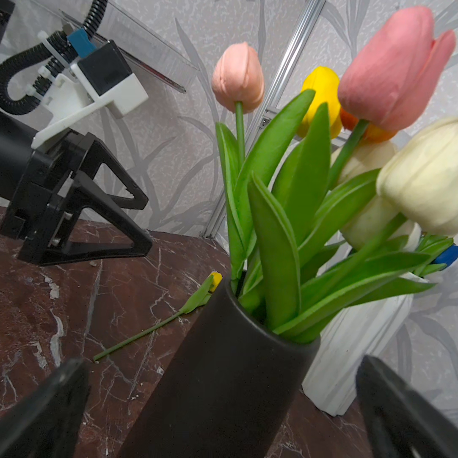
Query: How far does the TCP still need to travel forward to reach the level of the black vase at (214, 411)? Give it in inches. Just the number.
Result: 1.5
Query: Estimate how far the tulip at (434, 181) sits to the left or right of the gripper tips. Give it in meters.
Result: 0.080 to the right
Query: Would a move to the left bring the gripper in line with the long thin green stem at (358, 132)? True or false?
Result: false
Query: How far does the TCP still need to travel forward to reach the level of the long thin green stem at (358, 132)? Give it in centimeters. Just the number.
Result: 7.4
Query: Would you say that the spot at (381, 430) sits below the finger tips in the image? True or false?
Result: true
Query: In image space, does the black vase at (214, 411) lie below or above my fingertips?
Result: below
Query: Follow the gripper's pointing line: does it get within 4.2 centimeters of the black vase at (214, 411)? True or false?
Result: false
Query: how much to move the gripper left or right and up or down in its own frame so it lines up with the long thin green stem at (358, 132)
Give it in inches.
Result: 2.7 to the right; 2.2 up
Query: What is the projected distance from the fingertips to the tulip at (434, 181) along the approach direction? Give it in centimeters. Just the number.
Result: 3.4
